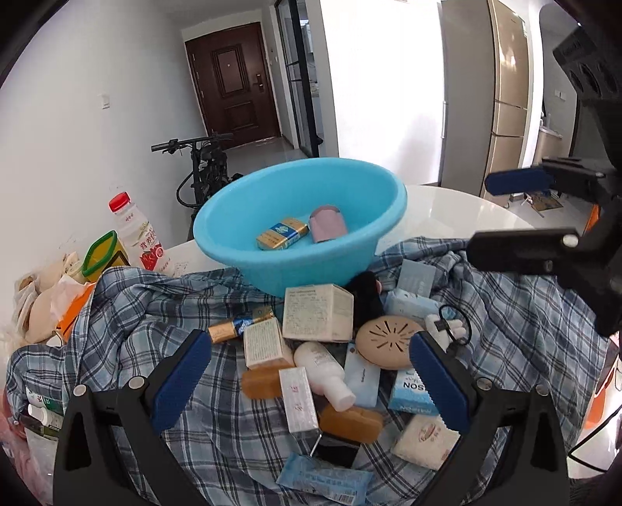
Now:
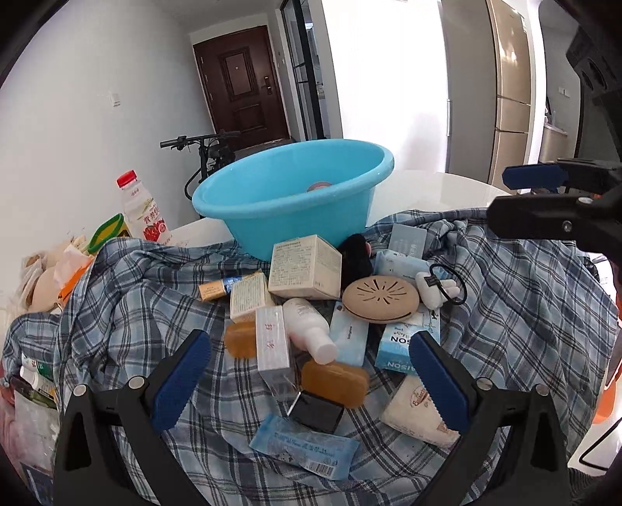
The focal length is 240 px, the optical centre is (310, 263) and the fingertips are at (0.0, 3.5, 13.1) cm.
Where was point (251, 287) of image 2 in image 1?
[265, 333]
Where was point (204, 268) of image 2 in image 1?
[209, 301]
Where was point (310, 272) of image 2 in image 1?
[327, 324]
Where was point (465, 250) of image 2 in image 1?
[471, 287]
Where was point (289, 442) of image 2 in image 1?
[314, 479]
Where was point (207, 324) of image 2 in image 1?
[219, 365]
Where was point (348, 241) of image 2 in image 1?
[358, 277]
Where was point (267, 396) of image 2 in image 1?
[286, 435]
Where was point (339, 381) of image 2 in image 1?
[356, 425]
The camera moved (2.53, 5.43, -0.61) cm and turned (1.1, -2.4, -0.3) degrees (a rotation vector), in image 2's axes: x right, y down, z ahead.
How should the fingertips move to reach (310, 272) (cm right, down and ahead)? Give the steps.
Match in image 1: (327, 324)
Lens distortion: small
Corrected for the turn = (327, 324) rotated by (-1.1, 2.4, 0.3) degrees = (337, 329)
Parallax in y = 329 - 272 = 57 px
Pixels from centre = 329 - 263 = 66 px
Depth = (focal length * move down - pixels from centre * move ahead) / parallax = (240 * 5.43 - 66 * (-0.61)) / 57 = (1303.2 - (-40.26)) / 57 = 1343.46 / 57 = 23.6 cm
Right of the camera = (x - centre x) * depth / focal length = (310 - 310) * 23.6 / 240 = 0.0 cm
Down from the camera = (y - centre y) * depth / focal length = (272 - 263) * 23.6 / 240 = 0.9 cm
From the fingertips = (right, down, depth) - fingertips = (0.0, 0.9, 23.6) - (0.0, 3.5, 13.1) = (0.0, -2.6, 10.5) cm
Between the fingers? no
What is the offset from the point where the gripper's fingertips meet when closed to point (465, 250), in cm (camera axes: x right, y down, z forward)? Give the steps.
Match in image 1: (471, 287)
Lens distortion: too large to triangulate
Depth by eye ~ 26.3 cm
Right of the camera ~ 20.1 cm
Down from the camera ~ -1.6 cm
From the fingertips = (right, down, depth) - fingertips = (20.1, -1.6, 26.3) - (0.0, 3.5, 13.1) = (20.1, -5.1, 13.2) cm
Between the fingers? no
